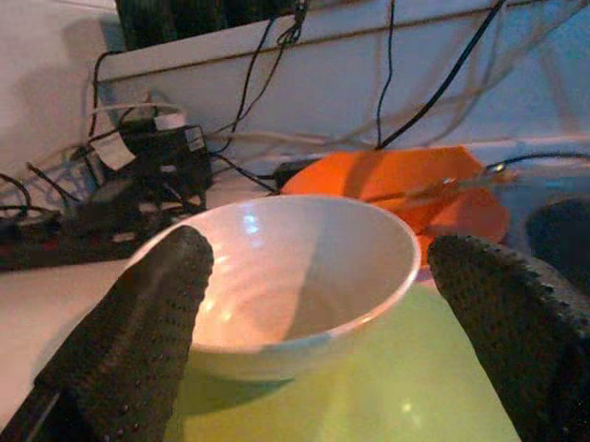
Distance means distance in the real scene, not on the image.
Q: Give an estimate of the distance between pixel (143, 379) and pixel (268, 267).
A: I'd say 213 millimeters.
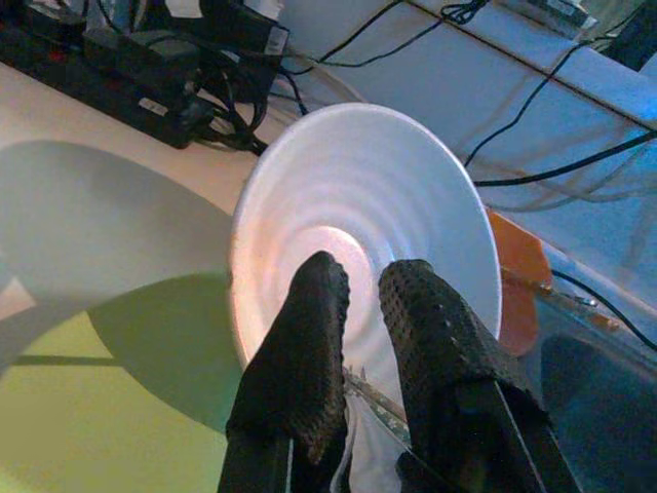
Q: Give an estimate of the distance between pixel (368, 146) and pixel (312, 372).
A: I'd say 155 millimeters.
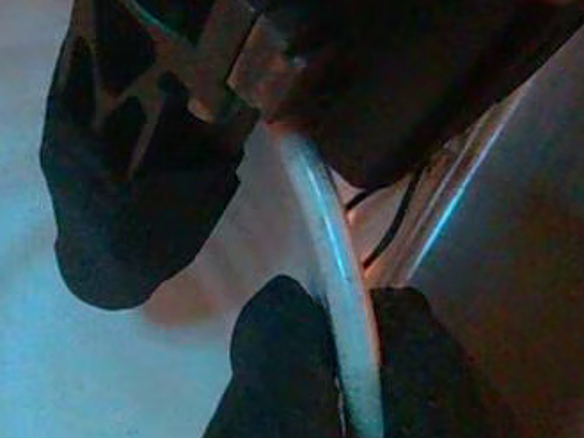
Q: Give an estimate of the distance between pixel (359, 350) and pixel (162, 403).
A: I'd say 76 millimeters.
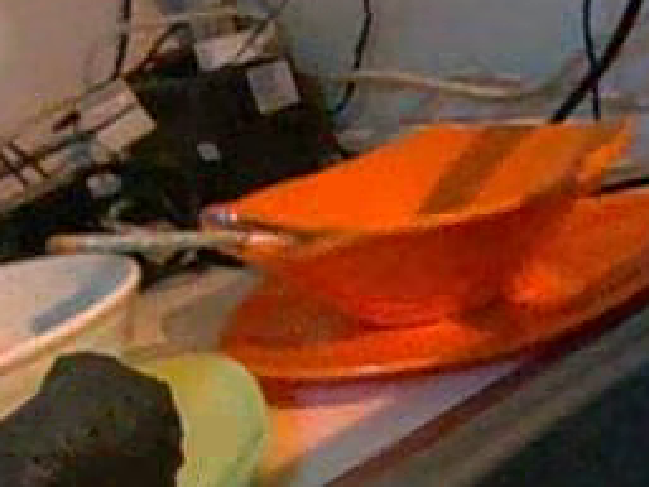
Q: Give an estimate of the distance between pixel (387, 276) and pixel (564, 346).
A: I'd say 81 millimeters.
